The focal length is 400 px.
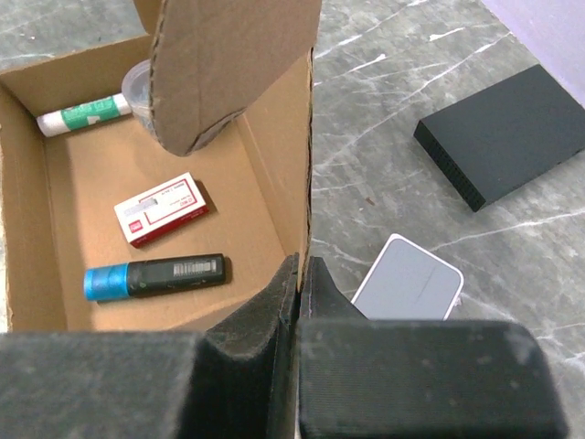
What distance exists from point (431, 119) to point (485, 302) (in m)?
0.17

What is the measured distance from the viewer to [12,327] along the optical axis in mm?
262

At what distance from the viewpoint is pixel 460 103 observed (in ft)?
1.23

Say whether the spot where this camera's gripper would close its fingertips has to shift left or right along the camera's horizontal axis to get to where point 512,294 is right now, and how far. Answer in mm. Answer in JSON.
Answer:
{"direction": "right", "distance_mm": 183}

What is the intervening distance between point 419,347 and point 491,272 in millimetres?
345

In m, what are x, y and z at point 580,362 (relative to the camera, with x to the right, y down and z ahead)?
(0.234, 0.116, 0.302)

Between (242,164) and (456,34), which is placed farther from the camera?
(456,34)

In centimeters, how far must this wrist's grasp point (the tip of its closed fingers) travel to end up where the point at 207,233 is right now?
21.3

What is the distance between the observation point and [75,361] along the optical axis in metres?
0.03

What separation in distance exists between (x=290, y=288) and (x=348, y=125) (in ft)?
1.03

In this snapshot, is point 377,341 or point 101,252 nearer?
point 377,341

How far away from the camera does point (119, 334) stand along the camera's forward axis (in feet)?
0.12

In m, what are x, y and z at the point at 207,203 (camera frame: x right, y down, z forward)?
(-0.074, -0.014, 0.359)

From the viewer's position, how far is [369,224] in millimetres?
353

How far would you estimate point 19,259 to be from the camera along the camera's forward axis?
293 mm

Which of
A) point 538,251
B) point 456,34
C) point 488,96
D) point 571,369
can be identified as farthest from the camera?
point 456,34

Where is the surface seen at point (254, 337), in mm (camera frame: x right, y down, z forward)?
(-7, 22, 75)

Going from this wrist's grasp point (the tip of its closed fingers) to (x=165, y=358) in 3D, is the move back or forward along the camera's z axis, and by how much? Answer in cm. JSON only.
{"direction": "back", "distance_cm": 11.6}

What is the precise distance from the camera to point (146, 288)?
0.31m

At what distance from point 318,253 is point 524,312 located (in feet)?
0.59

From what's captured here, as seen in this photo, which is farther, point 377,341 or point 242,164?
point 242,164

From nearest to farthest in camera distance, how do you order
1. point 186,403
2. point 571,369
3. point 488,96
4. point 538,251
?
1. point 186,403
2. point 571,369
3. point 538,251
4. point 488,96

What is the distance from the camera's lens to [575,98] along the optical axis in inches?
16.24

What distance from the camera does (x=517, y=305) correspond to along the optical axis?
0.32 meters

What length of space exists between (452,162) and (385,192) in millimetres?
67

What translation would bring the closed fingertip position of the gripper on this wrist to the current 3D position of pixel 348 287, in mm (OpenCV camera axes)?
(42, 39, 181)

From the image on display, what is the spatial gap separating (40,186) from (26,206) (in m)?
0.04
